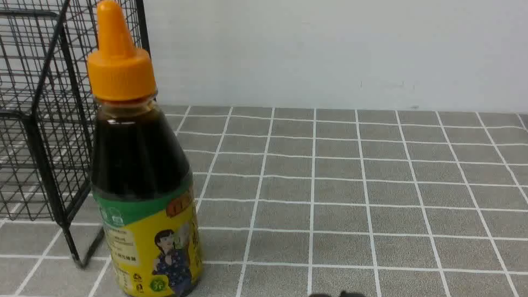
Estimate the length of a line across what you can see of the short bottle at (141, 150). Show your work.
Physical span ≈ 4.6 cm
Edge pixels: (92, 164), (177, 140)
Span in the image = √((177 - 92)² + (164 - 140)²) = 88 px
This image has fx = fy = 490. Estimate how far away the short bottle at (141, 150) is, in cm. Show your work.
Distance from the camera = focal length · physical span / span in the image = 490 · 4.6 / 88 = 25.6 cm
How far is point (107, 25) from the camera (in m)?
0.229
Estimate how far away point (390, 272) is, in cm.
35.9
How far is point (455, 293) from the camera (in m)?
0.345
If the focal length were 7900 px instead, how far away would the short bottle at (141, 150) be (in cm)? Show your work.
Distance from the camera = focal length · physical span / span in the image = 7900 · 4.6 / 88 = 413.0 cm
